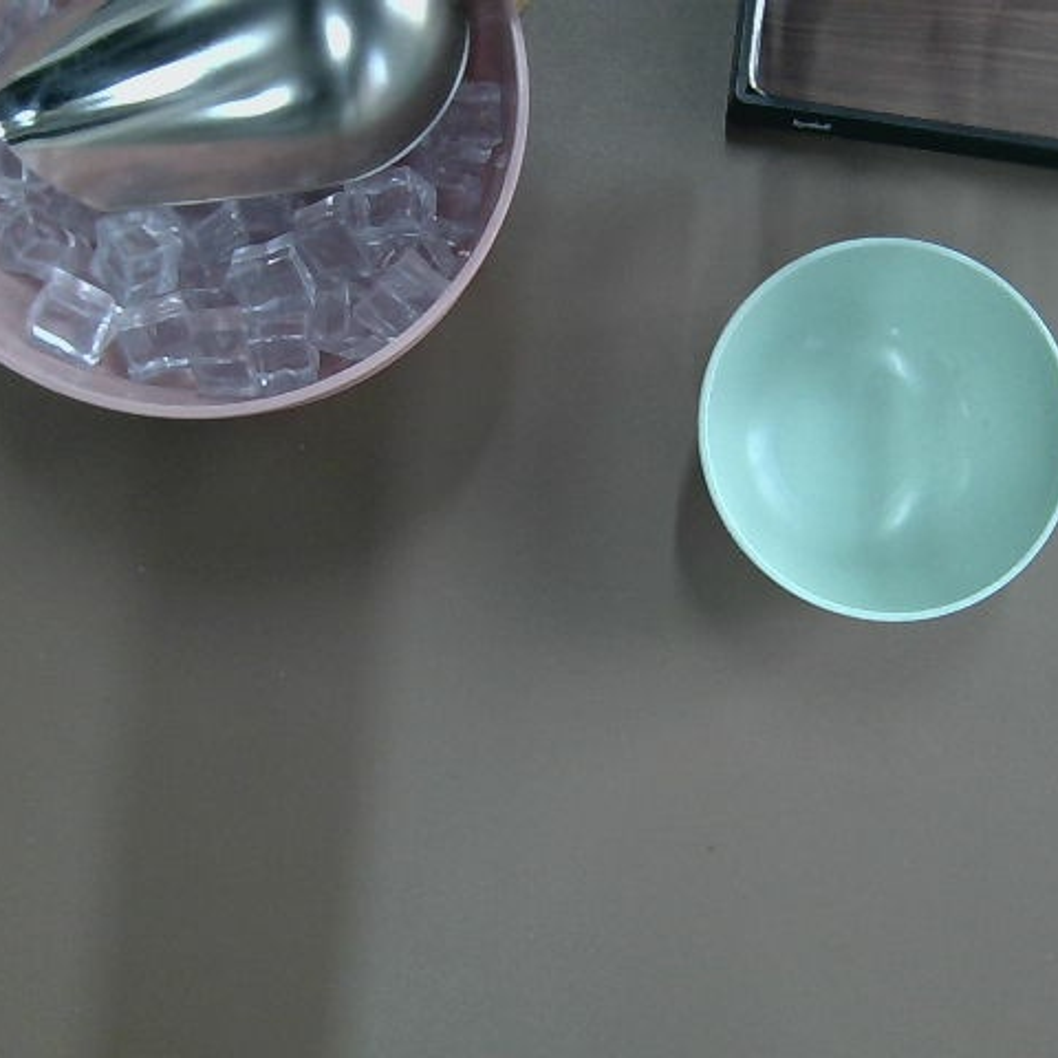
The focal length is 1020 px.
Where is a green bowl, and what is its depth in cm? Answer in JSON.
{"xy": [887, 402], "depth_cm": 40.3}
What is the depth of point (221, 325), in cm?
34.3
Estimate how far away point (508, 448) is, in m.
0.400
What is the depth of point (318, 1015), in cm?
38.1
